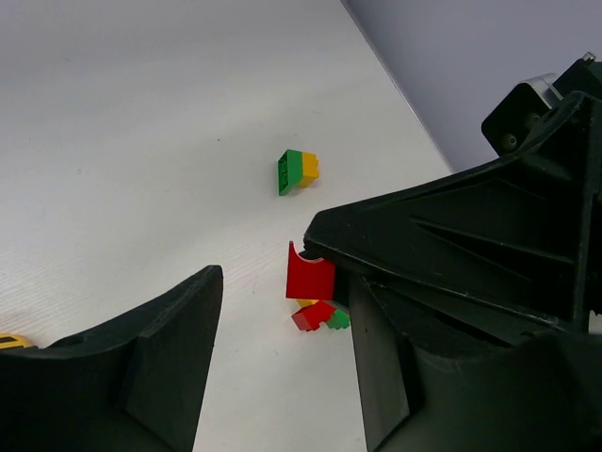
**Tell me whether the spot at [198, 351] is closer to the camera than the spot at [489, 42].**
Yes

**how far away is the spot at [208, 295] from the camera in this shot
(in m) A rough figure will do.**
0.13

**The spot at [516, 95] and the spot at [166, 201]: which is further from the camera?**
spot at [166, 201]

